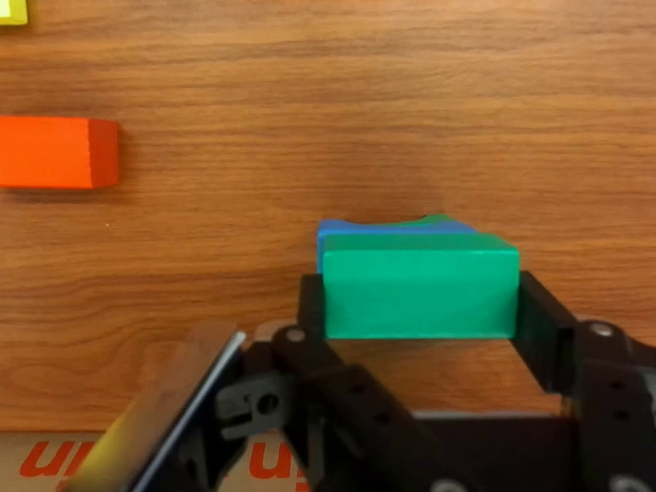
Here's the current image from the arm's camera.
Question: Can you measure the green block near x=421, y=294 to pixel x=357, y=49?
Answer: It's about 0.130 m.

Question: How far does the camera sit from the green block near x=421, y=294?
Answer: I'd estimate 0.160 m.

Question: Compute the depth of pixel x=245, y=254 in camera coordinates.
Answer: Looks like 0.254 m.

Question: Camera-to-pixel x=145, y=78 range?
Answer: 0.239 m or so.

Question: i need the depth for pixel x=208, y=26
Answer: Approximately 0.233 m.

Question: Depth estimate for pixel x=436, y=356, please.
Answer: Close to 0.261 m.

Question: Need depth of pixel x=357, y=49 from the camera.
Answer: It's about 0.233 m away.

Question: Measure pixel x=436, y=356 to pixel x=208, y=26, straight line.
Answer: 0.197 m

